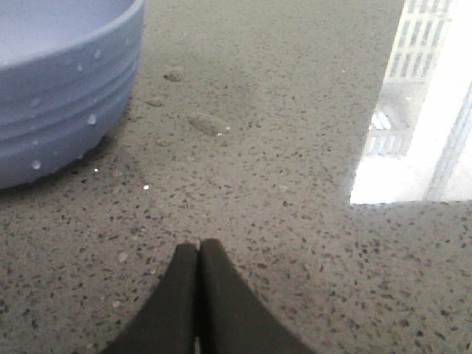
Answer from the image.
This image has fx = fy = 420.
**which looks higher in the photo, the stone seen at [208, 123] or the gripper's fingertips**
In the photo, the stone seen at [208, 123] appears higher than the gripper's fingertips.

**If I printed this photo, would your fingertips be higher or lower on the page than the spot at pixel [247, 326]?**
The fingertips are higher in the photo.

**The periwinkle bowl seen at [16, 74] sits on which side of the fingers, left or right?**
The periwinkle bowl seen at [16, 74]? left.

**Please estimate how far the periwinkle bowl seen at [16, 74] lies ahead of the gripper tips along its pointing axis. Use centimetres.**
It's 2.7cm.

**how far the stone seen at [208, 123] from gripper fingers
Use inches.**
I estimate 5.0in.

